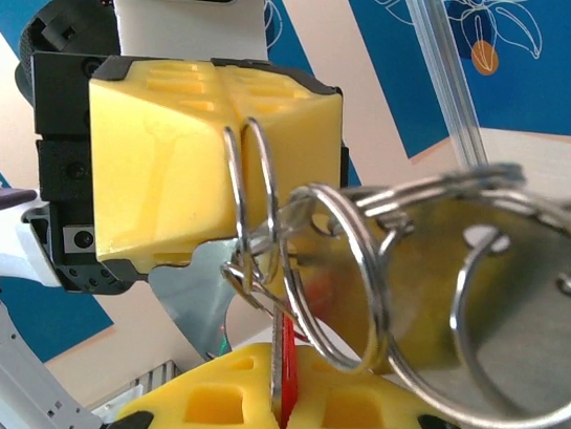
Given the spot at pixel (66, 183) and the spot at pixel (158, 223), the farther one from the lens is the spot at pixel (66, 183).
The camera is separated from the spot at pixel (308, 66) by 72.4 centimetres.
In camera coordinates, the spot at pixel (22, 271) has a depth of 26.5 centimetres.
